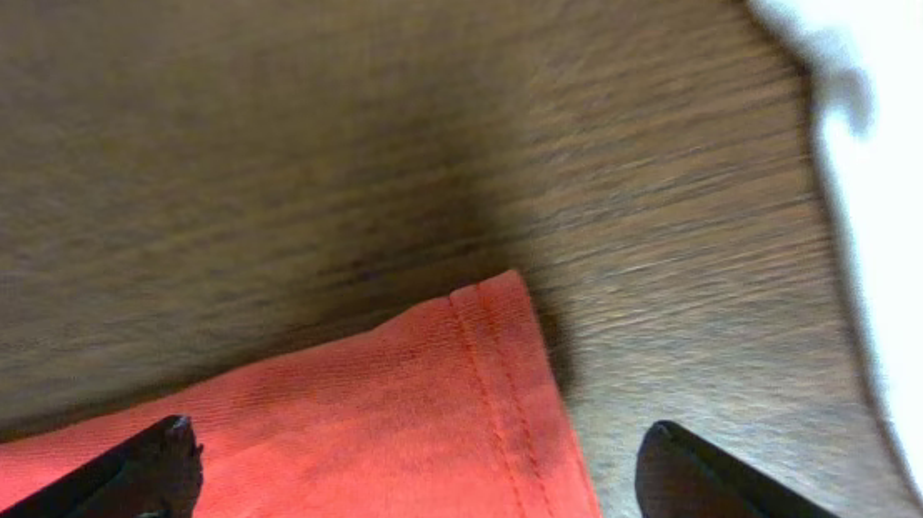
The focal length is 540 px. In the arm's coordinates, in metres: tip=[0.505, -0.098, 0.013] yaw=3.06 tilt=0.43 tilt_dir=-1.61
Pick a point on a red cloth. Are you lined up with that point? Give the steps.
Red cloth: at (387, 438)
Going straight down, the gripper lands at: (419, 411)
Gap right in the image ≈ -0.007 m
Gap up in the image ≈ -0.007 m
Image right, in the arm's axes = (cos(yaw), sin(yaw)) = (cos(3.06), sin(3.06)) = (-0.997, 0.082)
Image up, in the arm's axes = (-sin(yaw), cos(yaw)) = (-0.082, -0.997)
Move = gap right · image right + gap up · image up = -0.007 · (-0.997, 0.082) + (-0.007) · (-0.082, -0.997) = (0.008, 0.006) m
Target = tip + move = (0.505, -0.098) + (0.008, 0.006) = (0.513, -0.092) m
Length of the move = √(0.008² + 0.006²) = 0.010 m
Lined up (within 0.02 m)? 0.010 < 0.02, so yes
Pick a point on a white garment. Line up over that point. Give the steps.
White garment: at (858, 5)
Going straight down, the gripper lands at: (419, 411)
Gap right in the image ≈ 0.086 m
Gap up in the image ≈ 0.083 m
Image right, in the arm's axes = (cos(yaw), sin(yaw)) = (cos(3.06), sin(3.06)) = (-0.997, 0.082)
Image up, in the arm's axes = (-sin(yaw), cos(yaw)) = (-0.082, -0.997)
Move = gap right · image right + gap up · image up = 0.086 · (-0.997, 0.082) + 0.083 · (-0.082, -0.997) = (-0.093, -0.076) m
Target = tip + move = (0.505, -0.098) + (-0.093, -0.076) = (0.412, -0.174) m
Length of the move = √((-0.093)² + (-0.076)²) = 0.120 m
Already lined up (within 0.02 m)? 0.120 ≥ 0.02, so no
